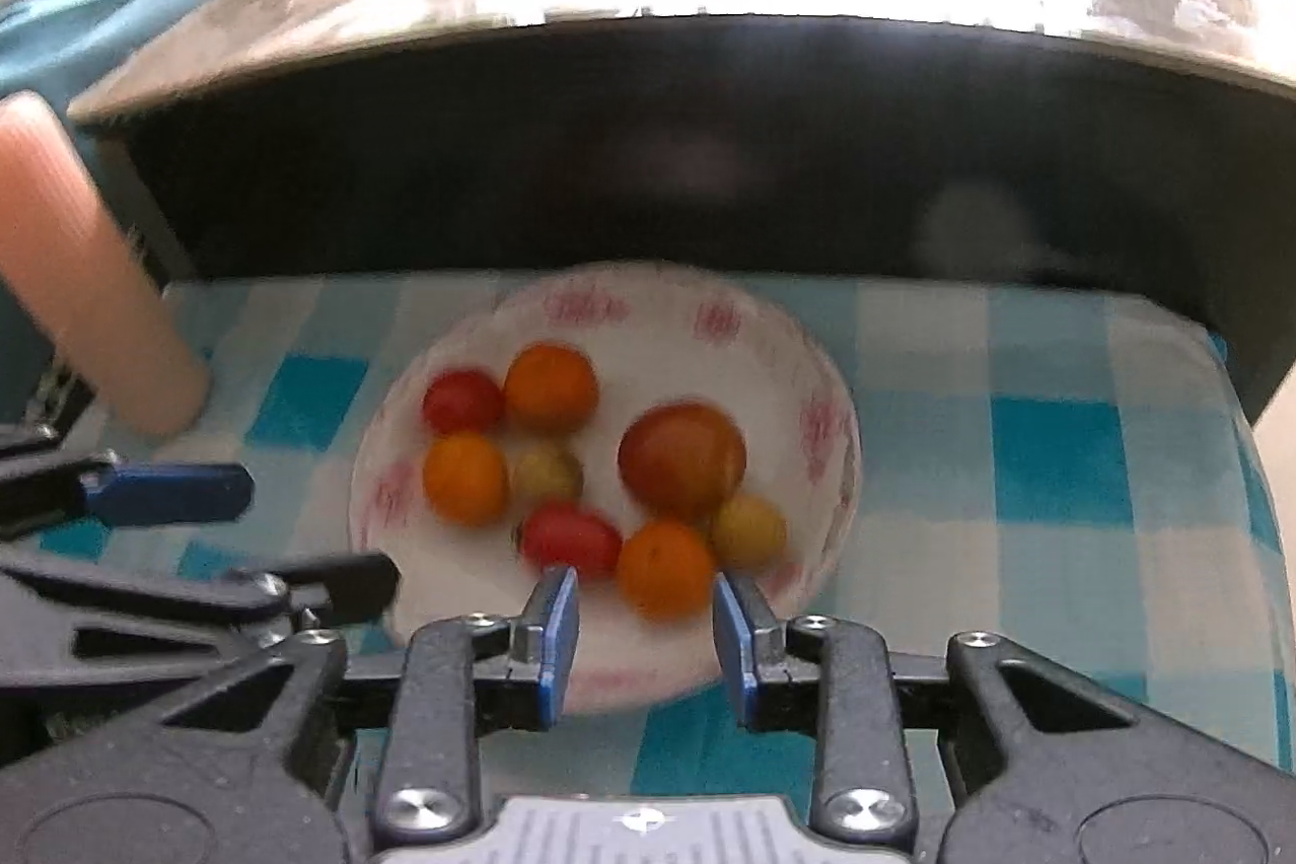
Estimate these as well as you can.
In order to be centred horizontally, the blue-and-white checked cloth at pixel <1063, 477> would have to be shifted to the left.
compared to the small red tomato at pixel <460, 399>, the blue-and-white checked cloth at pixel <1063, 477> is more to the right in this shot.
